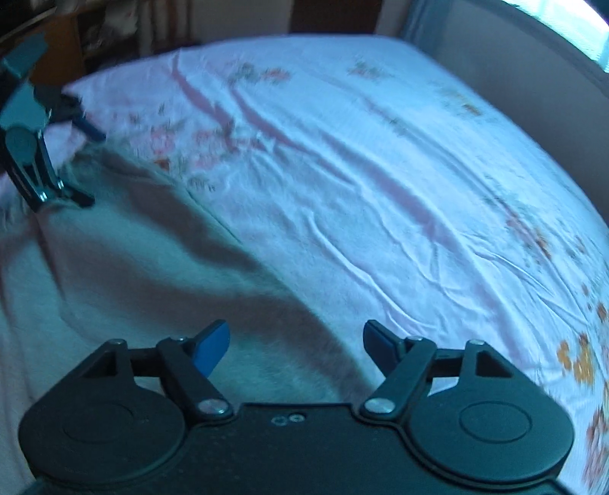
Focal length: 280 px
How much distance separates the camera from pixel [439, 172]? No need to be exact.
34 cm
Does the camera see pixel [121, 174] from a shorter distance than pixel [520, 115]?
yes
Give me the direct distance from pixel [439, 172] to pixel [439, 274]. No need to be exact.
17 cm
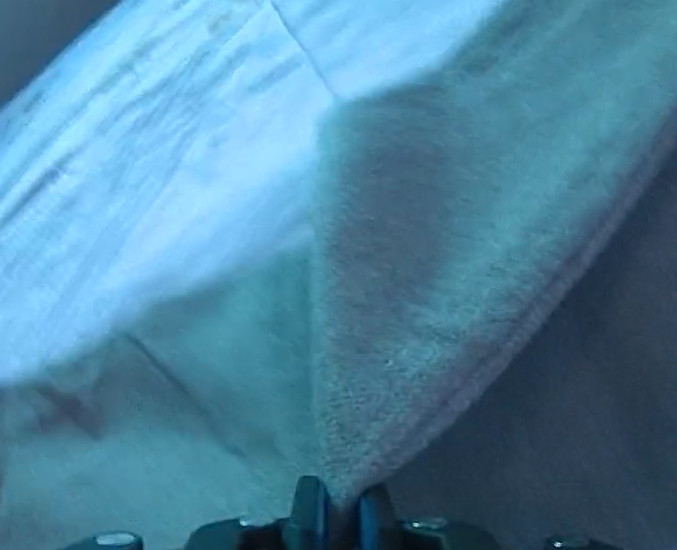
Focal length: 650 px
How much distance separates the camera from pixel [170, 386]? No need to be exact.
29 cm
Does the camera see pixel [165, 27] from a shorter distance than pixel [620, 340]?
no
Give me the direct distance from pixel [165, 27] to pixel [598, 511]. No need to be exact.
79 cm
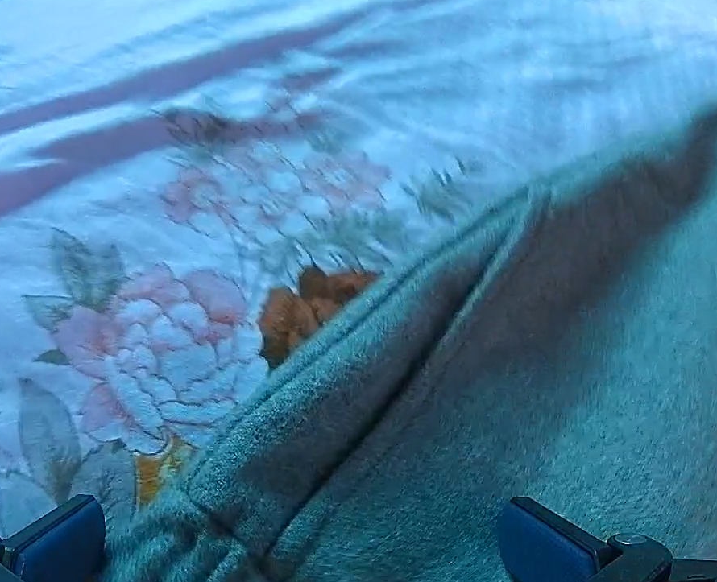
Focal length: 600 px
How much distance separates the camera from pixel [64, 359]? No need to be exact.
16 cm
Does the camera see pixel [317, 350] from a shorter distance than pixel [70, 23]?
yes
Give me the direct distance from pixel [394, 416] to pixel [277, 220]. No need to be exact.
7 cm
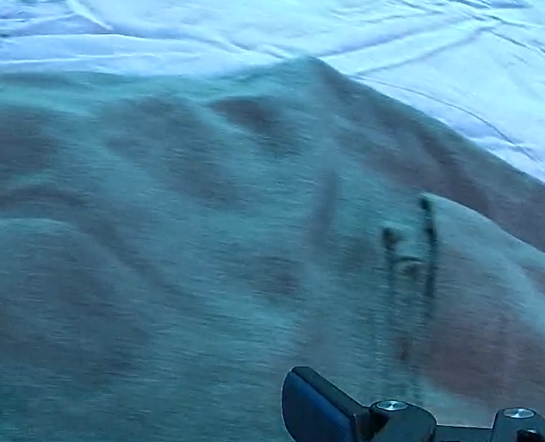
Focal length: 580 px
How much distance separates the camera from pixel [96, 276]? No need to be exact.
19 cm
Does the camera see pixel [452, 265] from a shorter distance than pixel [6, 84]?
yes
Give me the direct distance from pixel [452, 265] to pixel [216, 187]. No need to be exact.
10 cm
